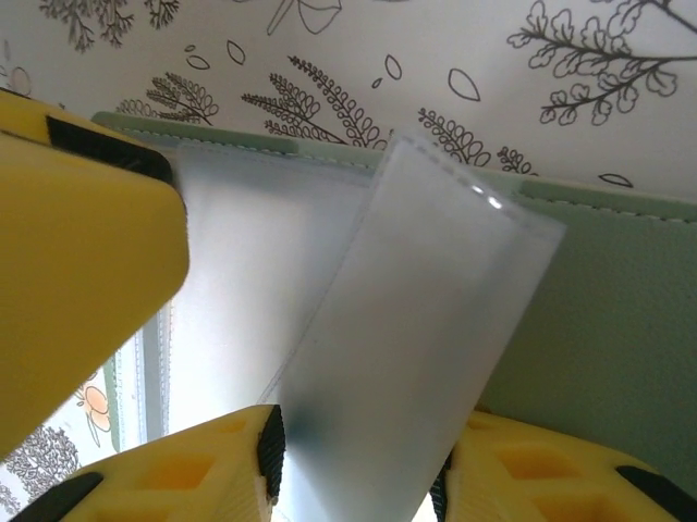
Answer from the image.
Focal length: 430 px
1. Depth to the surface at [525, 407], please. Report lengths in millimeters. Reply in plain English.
81 mm.
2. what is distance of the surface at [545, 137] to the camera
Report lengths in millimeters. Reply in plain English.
Approximately 70 mm.
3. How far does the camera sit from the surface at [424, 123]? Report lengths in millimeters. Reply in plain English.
77 mm or so.
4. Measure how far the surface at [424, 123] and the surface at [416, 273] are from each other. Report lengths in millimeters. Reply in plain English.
27 mm
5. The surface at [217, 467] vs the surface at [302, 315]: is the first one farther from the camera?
No.
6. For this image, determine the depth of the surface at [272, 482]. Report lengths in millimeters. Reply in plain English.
It's roughly 83 mm from the lens.
